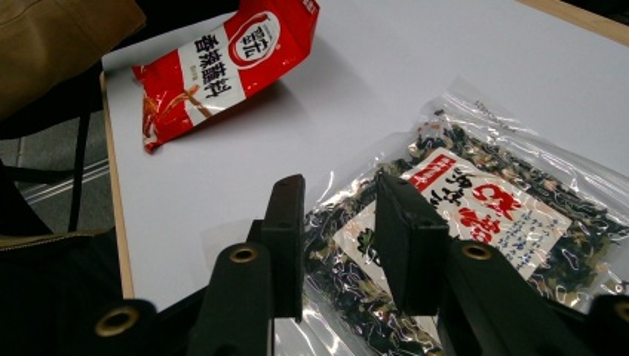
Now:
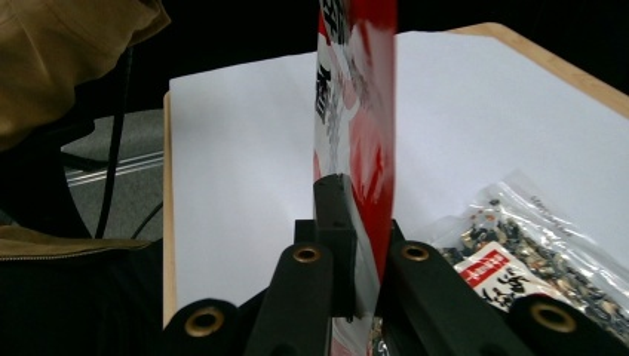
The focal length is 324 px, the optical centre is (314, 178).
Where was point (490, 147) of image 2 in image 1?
[433, 65]
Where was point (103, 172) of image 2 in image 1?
[68, 182]
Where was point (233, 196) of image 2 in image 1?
[179, 155]
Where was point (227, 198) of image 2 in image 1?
[173, 157]
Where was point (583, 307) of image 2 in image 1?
[526, 188]
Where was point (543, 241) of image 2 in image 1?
[488, 139]
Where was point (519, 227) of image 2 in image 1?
[464, 130]
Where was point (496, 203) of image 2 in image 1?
[440, 113]
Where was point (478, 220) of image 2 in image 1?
[424, 131]
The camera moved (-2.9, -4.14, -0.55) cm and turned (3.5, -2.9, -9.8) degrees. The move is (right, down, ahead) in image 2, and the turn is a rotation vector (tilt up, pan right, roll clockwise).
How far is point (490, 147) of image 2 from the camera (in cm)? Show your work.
Match in image 1: (433, 65)
Lens distortion: small
Corrected for the turn = (433, 65) rotated by (-3.5, 2.9, 9.8) degrees = (466, 108)
Disparity in y = 108 - 147 = -39 px
Pixels from centre = 108 - 178 = -70 px
Depth = (focal length * move down - pixels from centre * move ahead) / disparity = (324 * (-4.14) - (-70) * (-0.55)) / (-39) = (-1341.36 - 38.5) / (-39) = -1379.86 / (-39) = 35.4 cm
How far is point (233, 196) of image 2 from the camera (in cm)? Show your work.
Match in image 1: (179, 155)
Lens distortion: small
Corrected for the turn = (179, 155) rotated by (-3.5, 2.9, 9.8) degrees = (202, 154)
Disparity in y = 154 - 196 = -42 px
Pixels from centre = 154 - 178 = -24 px
Depth = (focal length * move down - pixels from centre * move ahead) / disparity = (324 * (-4.14) - (-24) * (-0.55)) / (-42) = (-1341.36 - 13.2) / (-42) = -1354.56 / (-42) = 32.3 cm
